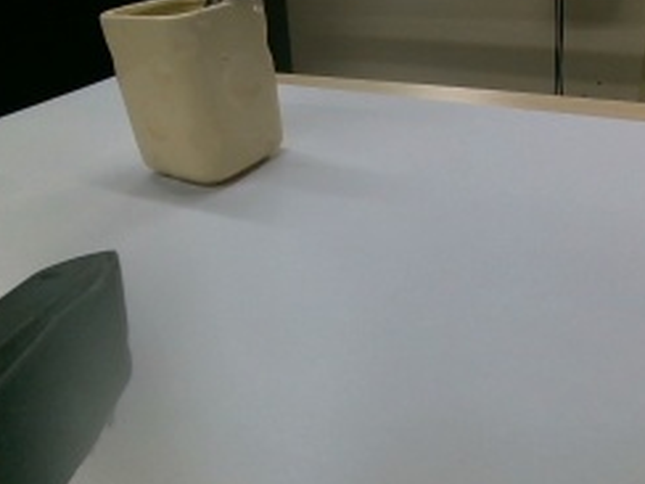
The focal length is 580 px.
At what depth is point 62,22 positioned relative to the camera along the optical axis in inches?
36.65

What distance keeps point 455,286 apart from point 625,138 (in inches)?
7.80

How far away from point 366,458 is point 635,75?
1429 mm

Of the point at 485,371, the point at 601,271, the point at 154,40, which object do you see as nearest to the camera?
the point at 485,371

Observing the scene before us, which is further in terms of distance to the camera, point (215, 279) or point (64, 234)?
point (64, 234)

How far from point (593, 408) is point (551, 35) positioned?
138.6 centimetres

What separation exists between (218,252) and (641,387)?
207mm

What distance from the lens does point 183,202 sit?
0.368 meters

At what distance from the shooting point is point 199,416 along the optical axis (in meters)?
0.212

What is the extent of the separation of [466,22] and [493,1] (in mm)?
85

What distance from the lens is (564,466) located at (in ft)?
0.566

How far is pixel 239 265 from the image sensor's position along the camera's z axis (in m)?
0.297

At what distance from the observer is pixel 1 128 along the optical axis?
1.839 ft

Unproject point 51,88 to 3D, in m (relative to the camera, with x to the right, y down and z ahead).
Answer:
(-0.435, -0.247, 0.941)

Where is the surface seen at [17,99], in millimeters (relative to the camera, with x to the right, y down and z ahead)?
(-468, -220, 901)

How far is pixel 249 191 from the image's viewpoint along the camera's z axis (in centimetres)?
36.9

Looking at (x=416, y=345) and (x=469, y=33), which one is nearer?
(x=416, y=345)

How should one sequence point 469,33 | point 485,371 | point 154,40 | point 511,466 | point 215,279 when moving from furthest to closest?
point 469,33
point 154,40
point 215,279
point 485,371
point 511,466

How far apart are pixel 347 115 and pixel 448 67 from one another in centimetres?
118.4

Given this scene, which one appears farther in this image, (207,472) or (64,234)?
(64,234)

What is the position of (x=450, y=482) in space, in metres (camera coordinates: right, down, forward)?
(0.039, 0.073, 0.174)

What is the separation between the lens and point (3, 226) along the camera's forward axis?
371mm

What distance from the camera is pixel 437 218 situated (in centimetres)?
31.0
